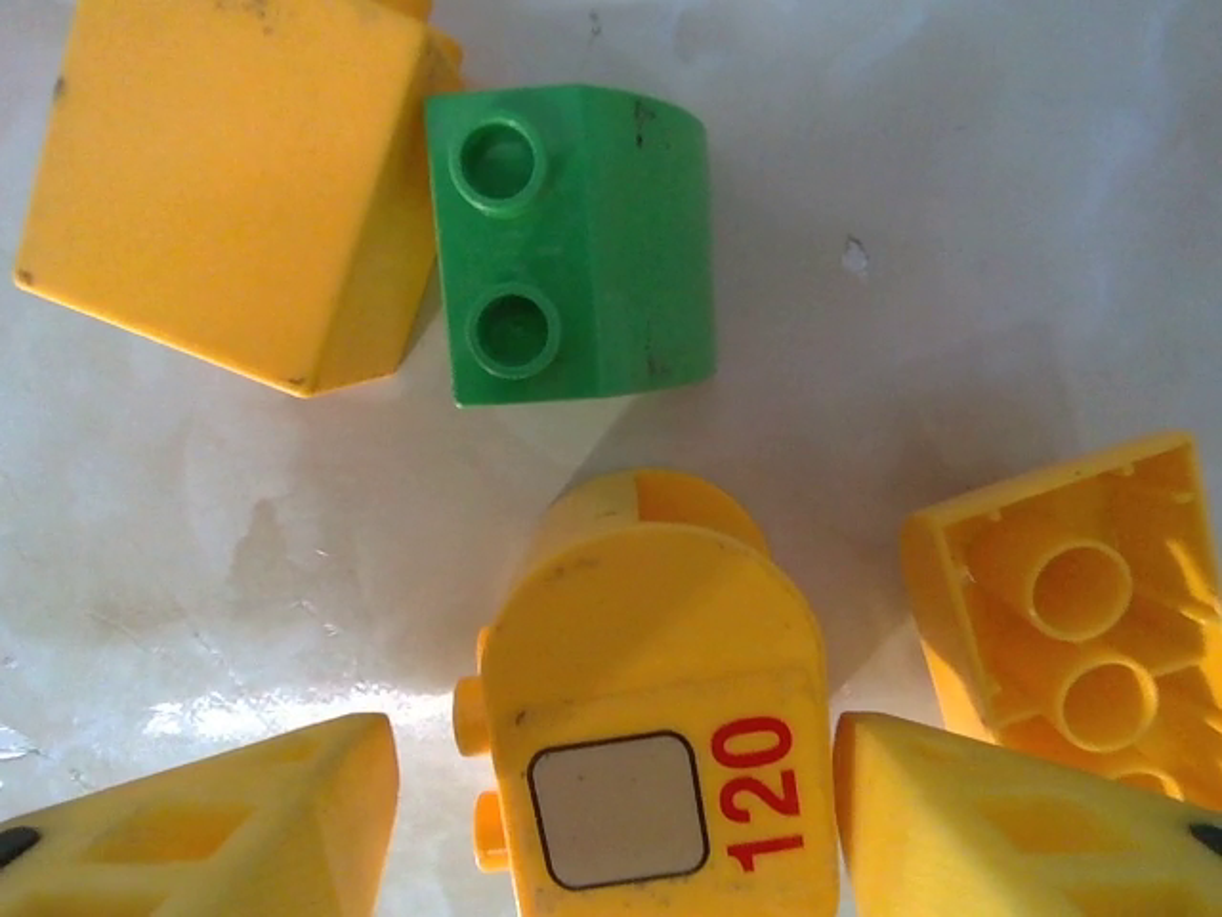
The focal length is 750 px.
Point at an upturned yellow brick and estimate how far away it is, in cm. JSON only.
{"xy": [1070, 612], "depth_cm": 9.3}
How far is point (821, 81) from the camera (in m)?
0.10
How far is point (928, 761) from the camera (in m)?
0.08
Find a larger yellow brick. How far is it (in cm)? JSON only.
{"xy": [220, 182], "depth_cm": 7.2}
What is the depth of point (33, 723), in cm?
11.8
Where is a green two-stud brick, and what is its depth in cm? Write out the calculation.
Position in the image: (575, 251)
Edges: (563, 84), (587, 398)
Size in pixels = sqrt((587 - 563)**2 + (398 - 84)**2) = 315 px
Actual size ~ 3.1 cm
Depth = focal length * actual size / size in pixels = 750 * 3.1 / 315 = 7.4 cm
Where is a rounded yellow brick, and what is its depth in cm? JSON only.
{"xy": [650, 652], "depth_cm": 8.1}
